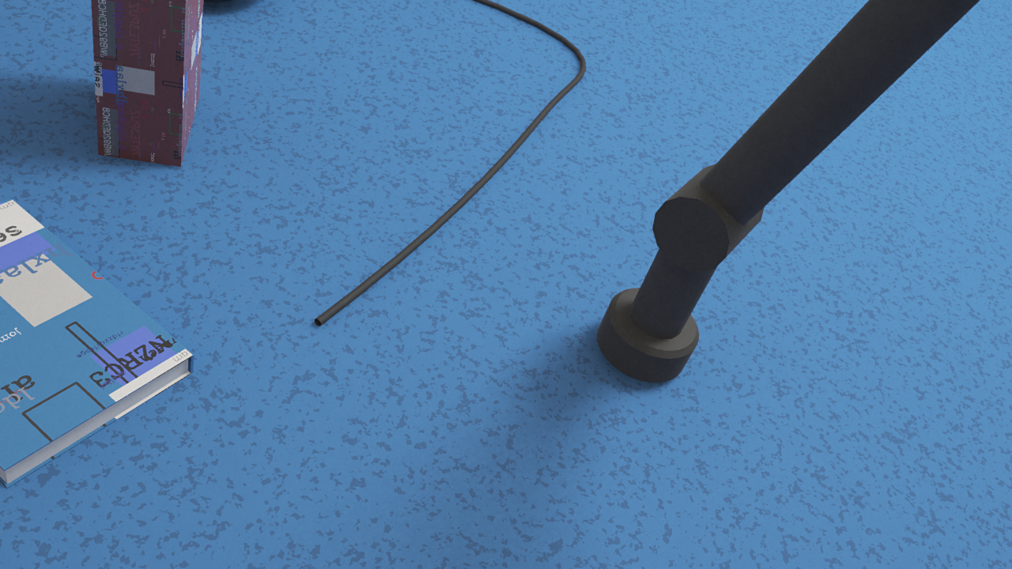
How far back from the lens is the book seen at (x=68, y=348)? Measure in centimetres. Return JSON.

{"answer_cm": 56.9}

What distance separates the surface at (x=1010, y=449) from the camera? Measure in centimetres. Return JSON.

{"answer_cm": 74.5}

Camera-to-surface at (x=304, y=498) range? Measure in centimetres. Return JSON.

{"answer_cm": 55.8}

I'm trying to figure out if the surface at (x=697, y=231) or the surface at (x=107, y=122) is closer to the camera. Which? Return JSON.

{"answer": "surface at (x=697, y=231)"}

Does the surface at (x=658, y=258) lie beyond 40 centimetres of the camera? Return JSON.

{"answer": true}

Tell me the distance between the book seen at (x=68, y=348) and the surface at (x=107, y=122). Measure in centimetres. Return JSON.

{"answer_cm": 20.7}

